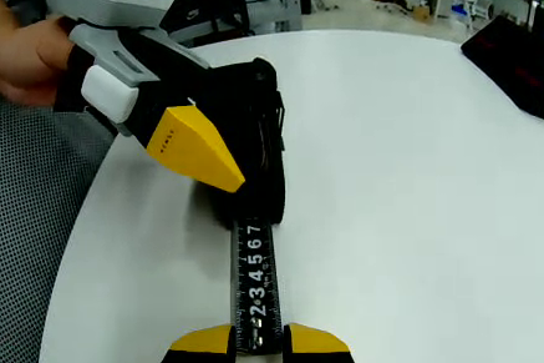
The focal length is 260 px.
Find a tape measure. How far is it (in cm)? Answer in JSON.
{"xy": [254, 287], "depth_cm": 13.5}
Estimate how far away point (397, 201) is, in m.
0.168
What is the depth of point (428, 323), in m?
0.115
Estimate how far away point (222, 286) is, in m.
0.150
